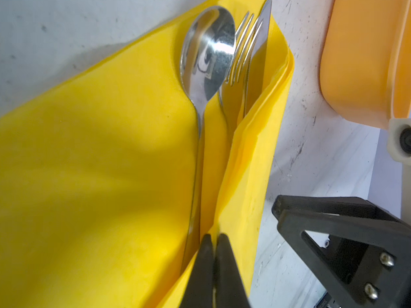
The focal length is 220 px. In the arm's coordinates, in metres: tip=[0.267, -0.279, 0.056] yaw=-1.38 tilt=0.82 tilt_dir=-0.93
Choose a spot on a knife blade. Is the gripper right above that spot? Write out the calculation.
Knife blade: at (260, 57)
Where the gripper would land: (166, 214)
Offset right in the image ≈ 0.073 m
Offset up in the image ≈ 0.083 m
Image right, in the arm's axes = (cos(yaw), sin(yaw)) = (cos(-1.38), sin(-1.38)) = (0.190, -0.982)
Image up, in the arm's axes = (-sin(yaw), cos(yaw)) = (0.982, 0.190)
Move = offset right * image right + offset up * image up = 0.073 * (0.190, -0.982) + 0.083 * (0.982, 0.190) = (0.095, -0.056) m
Goal = tip + move = (0.267, -0.279) + (0.095, -0.056) = (0.362, -0.335) m
Length of the move = sqrt(0.095^2 + (-0.056)^2) = 0.110 m
Lined up (within 0.02 m)? 0.110 >= 0.02, so no
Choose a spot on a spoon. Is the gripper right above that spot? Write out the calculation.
Spoon: at (206, 53)
Where the gripper would land: (166, 214)
Offset right in the image ≈ 0.014 m
Offset up in the image ≈ 0.079 m
Image right, in the arm's axes = (cos(yaw), sin(yaw)) = (cos(-1.38), sin(-1.38)) = (0.190, -0.982)
Image up, in the arm's axes = (-sin(yaw), cos(yaw)) = (0.982, 0.190)
Move = offset right * image right + offset up * image up = 0.014 * (0.190, -0.982) + 0.079 * (0.982, 0.190) = (0.080, 0.001) m
Goal = tip + move = (0.267, -0.279) + (0.080, 0.001) = (0.347, -0.278) m
Length of the move = sqrt(0.080^2 + 0.001^2) = 0.080 m
Lined up (within 0.02 m)? 0.080 >= 0.02, so no
